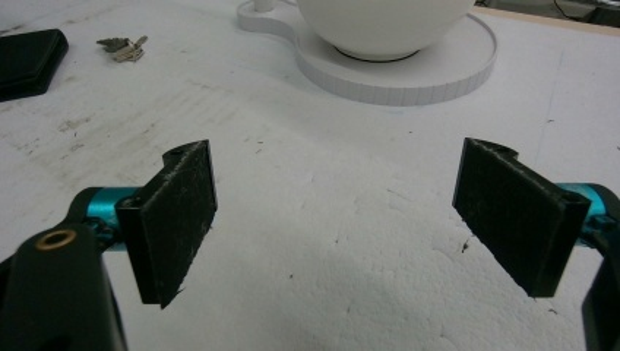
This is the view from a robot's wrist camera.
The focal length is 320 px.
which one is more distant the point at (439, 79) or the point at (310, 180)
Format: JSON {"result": "point at (439, 79)"}
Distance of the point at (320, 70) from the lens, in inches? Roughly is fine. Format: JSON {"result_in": 9}
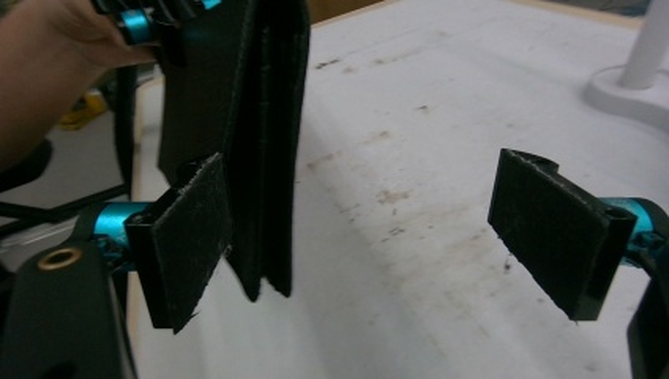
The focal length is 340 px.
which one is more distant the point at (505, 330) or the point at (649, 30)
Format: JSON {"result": "point at (649, 30)"}
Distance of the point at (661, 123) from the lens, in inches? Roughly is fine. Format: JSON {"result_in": 9}
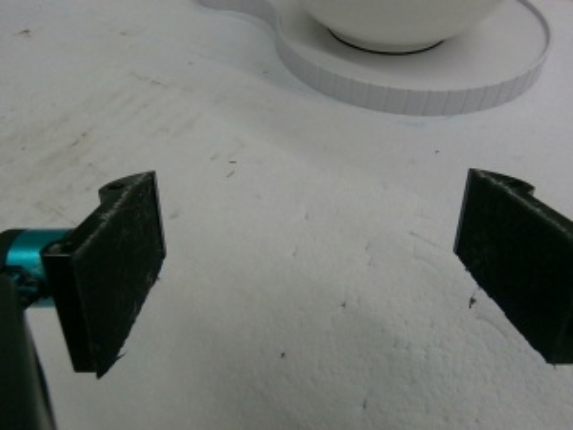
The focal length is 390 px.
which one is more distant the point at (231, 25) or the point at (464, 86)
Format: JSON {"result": "point at (231, 25)"}
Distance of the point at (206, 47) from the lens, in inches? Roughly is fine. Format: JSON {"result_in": 10}
